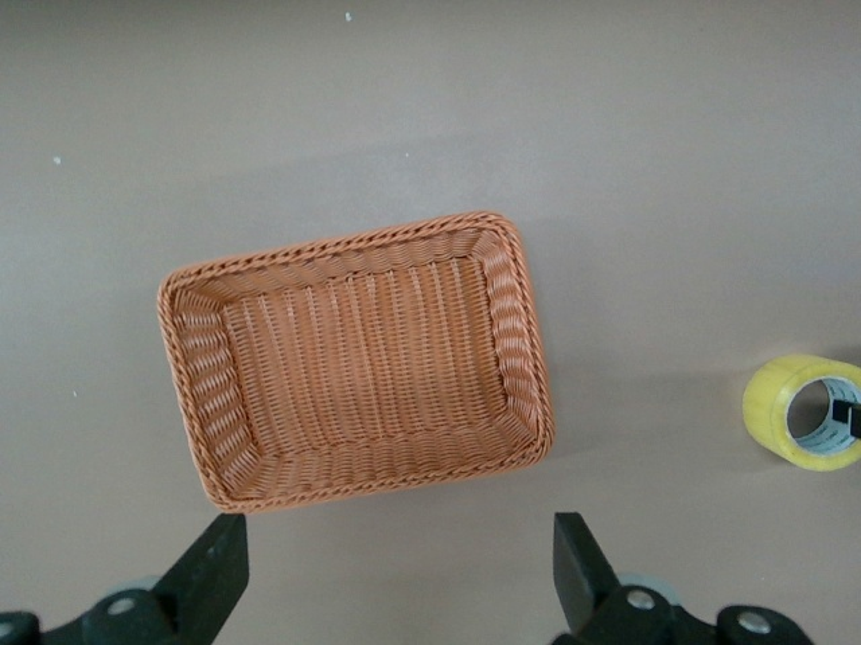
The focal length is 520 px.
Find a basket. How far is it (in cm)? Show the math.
Pixel: (525, 350)
Edge pixels: (179, 400), (539, 331)
Apparent size = sqrt((539 - 179)^2 + (400 - 331)^2) = 367 px
Physical size: about 34.3 cm
Depth = focal length * physical size / apparent size = 520 * 34.3 / 367 = 48.6 cm
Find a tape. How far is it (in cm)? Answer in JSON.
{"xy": [770, 418], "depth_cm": 51.1}
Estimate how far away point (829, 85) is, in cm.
51.1
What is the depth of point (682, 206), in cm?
52.6
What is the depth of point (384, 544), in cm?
57.1
